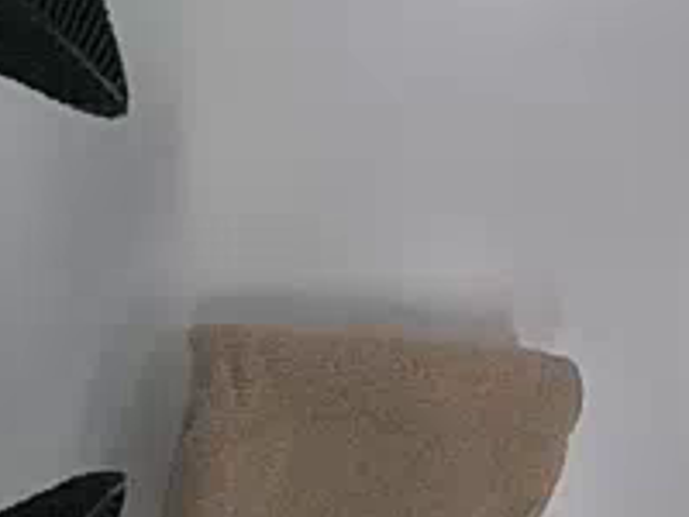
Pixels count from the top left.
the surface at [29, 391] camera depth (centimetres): 25.4
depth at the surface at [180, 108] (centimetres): 25.6
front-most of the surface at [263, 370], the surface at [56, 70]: surface at [56, 70]
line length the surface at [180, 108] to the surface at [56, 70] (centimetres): 8.4
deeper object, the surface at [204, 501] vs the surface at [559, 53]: surface at [559, 53]
